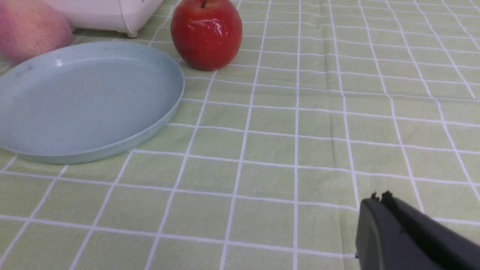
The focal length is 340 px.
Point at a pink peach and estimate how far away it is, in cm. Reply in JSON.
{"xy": [32, 28], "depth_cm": 35.6}
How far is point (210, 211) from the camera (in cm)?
25.4
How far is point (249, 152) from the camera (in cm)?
30.0
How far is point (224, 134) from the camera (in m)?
0.316
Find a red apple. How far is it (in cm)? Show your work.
Position in the image: (206, 34)
Edge pixels: (171, 35), (242, 35)
Size in the image = 242 - 171 = 71 px
Actual size ≈ 7.7 cm
Distance from the camera = focal length * actual size / size in the image = 340 * 7.7 / 71 = 36.9 cm
